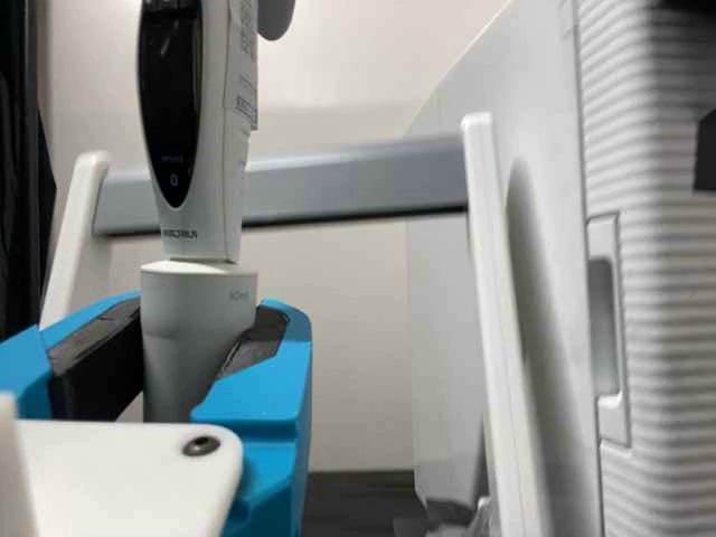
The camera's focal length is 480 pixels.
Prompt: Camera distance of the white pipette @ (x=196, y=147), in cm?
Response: 10.9 cm.

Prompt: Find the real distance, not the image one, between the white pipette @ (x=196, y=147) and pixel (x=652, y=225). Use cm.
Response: 20.4 cm.

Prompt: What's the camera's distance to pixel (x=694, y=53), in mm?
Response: 222 mm.

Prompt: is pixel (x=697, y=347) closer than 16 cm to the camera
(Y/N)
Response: N.

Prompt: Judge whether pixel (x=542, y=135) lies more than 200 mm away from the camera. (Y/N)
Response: Y.

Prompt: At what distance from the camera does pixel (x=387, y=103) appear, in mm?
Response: 955 mm.

